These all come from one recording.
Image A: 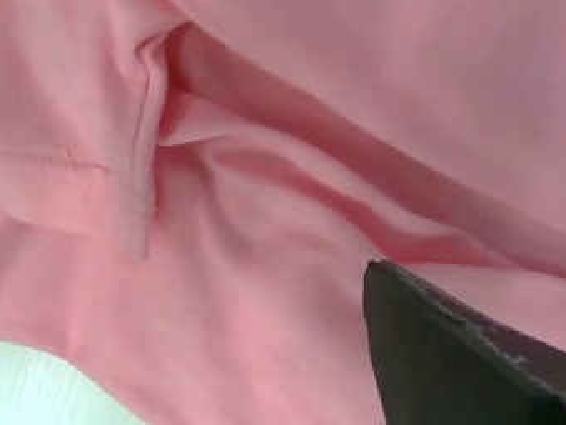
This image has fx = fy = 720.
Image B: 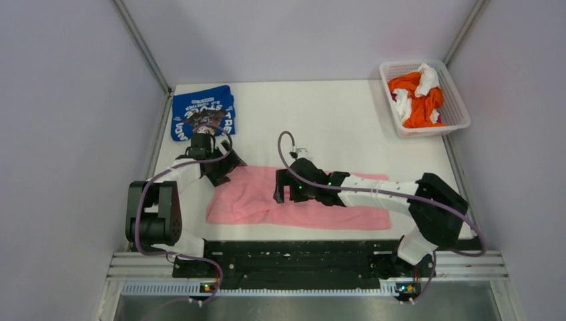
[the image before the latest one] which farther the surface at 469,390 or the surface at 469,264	the surface at 469,264
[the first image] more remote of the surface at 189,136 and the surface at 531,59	the surface at 189,136
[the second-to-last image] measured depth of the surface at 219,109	19 centimetres
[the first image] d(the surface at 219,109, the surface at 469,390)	11 centimetres
